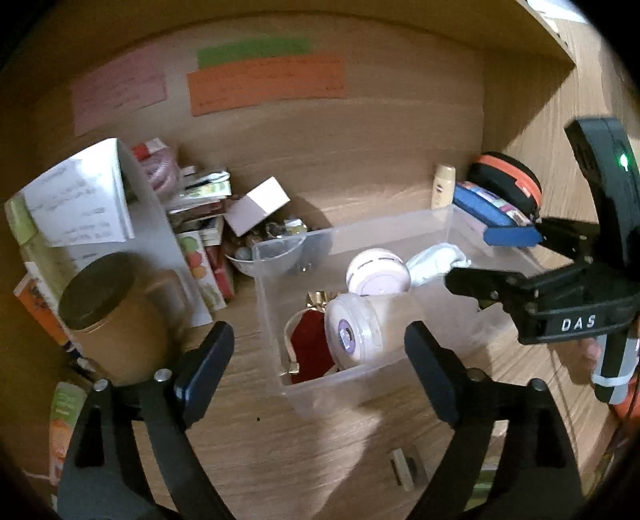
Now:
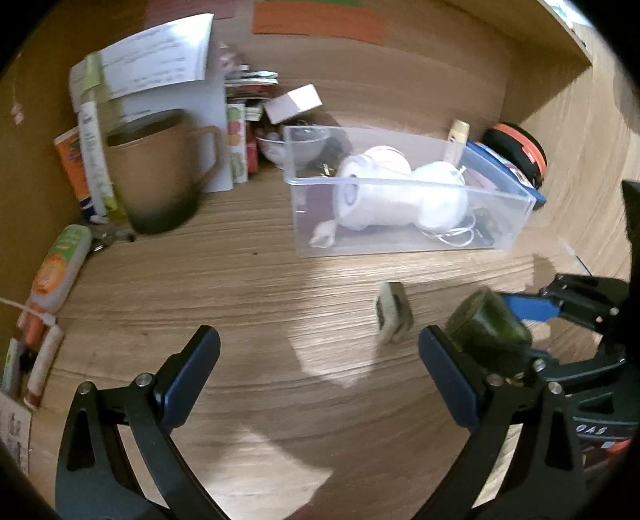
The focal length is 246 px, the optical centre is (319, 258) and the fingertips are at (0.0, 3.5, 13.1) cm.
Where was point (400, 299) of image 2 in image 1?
[415, 464]
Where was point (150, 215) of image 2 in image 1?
[137, 383]
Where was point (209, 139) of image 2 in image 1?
[170, 285]
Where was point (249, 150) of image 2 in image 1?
[219, 277]
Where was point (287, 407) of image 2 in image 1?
out of view
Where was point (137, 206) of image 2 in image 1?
[120, 377]
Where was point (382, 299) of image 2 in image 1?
[397, 465]
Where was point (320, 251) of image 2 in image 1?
[324, 411]
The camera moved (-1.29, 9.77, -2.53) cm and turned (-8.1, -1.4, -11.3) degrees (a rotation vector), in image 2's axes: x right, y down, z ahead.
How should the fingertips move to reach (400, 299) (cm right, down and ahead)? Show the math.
Same point in image 1: (415, 464)
Lens distortion: too large to triangulate
Depth ≈ 14.8 cm
Right of the camera ≈ 5.1 cm
Down from the camera ≈ 2.6 cm
Offset = (right, down, depth) − fingertips = (5.1, 2.6, 14.8) − (0.0, 3.5, 13.1) = (5.1, -0.9, 1.7) cm
If I closed now, would that point be between the fingertips? no
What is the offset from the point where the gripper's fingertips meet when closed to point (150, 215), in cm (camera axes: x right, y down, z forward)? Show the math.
Same point in image 1: (137, 383)
Lens distortion: too large to triangulate
Depth ≈ 19.7 cm
Right of the camera ≈ -16.6 cm
Down from the camera ≈ -4.2 cm
Offset = (right, down, depth) − fingertips = (-16.6, -4.2, 19.7) − (0.0, 3.5, 13.1) = (-16.6, -7.7, 6.6) cm
If I closed now, would that point be between the fingertips? no
